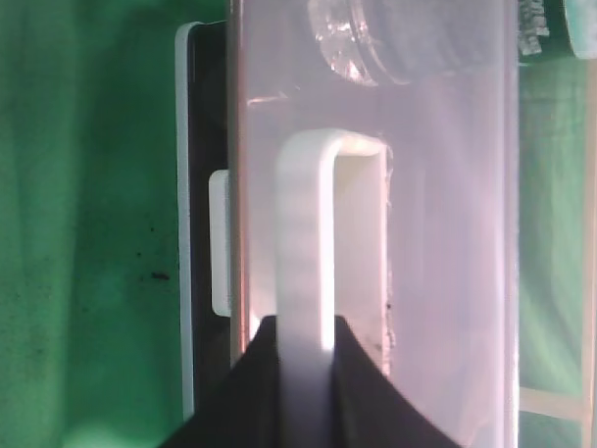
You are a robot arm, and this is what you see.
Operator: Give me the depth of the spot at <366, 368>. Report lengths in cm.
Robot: 9 centimeters or so.
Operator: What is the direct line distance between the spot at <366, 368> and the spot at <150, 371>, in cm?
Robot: 26 centimeters or so.
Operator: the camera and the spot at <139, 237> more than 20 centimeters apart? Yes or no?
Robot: yes
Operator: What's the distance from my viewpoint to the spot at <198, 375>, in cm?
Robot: Somewhere near 36 centimeters.
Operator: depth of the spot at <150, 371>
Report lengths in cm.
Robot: I'd say 32 centimeters.
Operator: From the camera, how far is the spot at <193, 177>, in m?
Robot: I'd estimate 0.36 meters.
